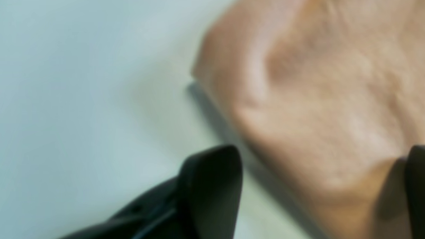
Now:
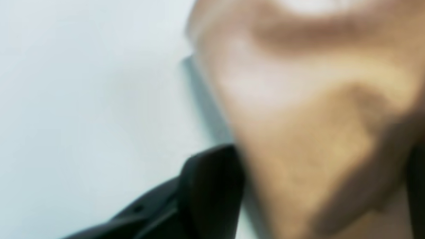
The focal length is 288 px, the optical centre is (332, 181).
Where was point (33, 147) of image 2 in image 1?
[106, 128]
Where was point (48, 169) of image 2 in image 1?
[119, 150]
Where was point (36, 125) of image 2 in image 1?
[110, 109]
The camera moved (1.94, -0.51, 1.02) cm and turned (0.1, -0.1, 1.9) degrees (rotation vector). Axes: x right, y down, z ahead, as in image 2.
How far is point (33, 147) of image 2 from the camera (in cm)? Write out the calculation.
Match in image 1: (106, 128)
Lens distortion: too large to triangulate
Estimated depth ≈ 10.3 cm
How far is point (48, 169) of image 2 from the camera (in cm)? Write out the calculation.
Match in image 1: (119, 150)
Lens distortion: too large to triangulate
Estimated depth ≈ 10.4 cm
